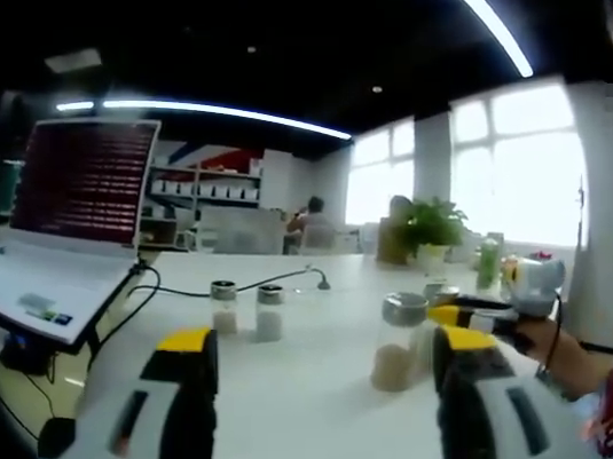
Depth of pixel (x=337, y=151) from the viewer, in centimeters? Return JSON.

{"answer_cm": 527.4}

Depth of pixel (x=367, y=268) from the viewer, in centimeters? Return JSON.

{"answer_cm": 109.5}

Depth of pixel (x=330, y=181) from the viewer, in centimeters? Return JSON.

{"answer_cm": 545.3}

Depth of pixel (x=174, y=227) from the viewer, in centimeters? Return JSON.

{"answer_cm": 461.2}

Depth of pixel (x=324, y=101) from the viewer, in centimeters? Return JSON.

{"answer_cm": 349.2}

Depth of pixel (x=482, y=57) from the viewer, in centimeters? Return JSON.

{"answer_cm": 157.0}

